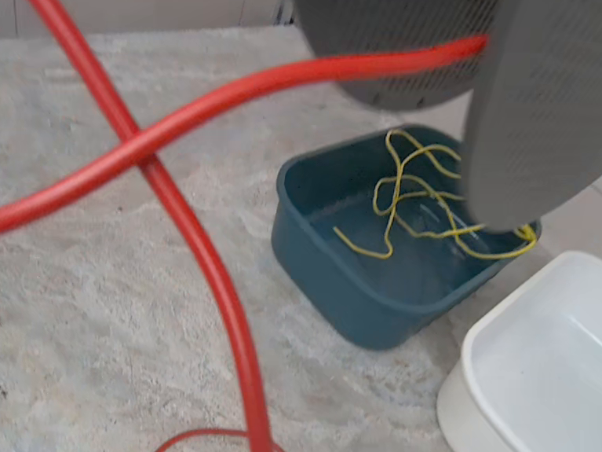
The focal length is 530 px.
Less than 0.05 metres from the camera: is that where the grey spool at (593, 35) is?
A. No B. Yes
A
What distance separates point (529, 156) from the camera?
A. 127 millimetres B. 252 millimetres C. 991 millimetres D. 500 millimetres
A
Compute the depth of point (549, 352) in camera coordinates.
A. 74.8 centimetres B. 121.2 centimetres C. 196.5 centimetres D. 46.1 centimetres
D
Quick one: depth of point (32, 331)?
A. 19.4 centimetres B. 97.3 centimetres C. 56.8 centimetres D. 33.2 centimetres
D
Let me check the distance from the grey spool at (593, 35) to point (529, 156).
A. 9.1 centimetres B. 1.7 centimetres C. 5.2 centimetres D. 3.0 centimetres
D
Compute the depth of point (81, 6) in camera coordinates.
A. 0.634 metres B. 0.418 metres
A
